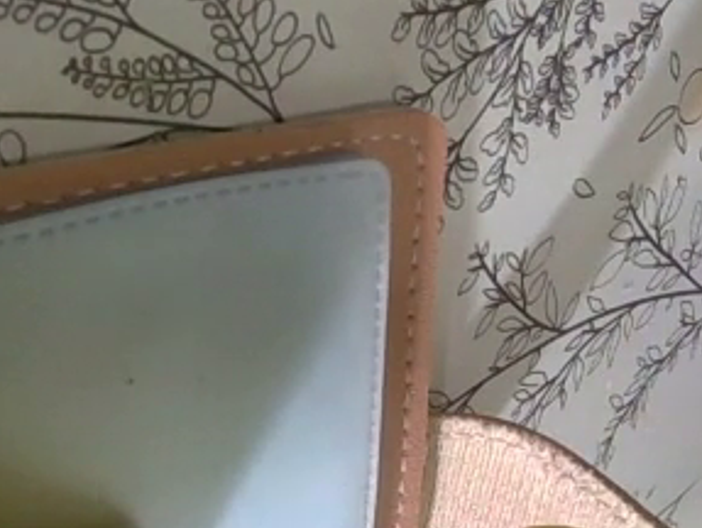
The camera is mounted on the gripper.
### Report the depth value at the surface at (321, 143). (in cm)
It's roughly 9.4 cm from the lens.

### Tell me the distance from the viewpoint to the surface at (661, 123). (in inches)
Roughly 5.6 in.

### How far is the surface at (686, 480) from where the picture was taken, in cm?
19.5 cm, roughly.

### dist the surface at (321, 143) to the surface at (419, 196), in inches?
About 0.6 in.

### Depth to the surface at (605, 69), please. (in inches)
Close to 5.0 in.

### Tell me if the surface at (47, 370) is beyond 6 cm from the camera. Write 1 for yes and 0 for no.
1

